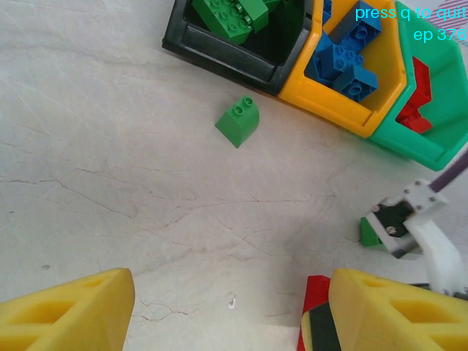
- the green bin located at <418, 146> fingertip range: 14 in
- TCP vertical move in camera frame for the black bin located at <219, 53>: Up
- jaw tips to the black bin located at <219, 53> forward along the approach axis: 9 in
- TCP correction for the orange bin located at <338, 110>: Right by 5 in, then up by 0 in
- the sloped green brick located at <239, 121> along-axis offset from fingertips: 7 in
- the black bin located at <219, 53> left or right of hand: Left
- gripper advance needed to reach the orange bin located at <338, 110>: 9 in
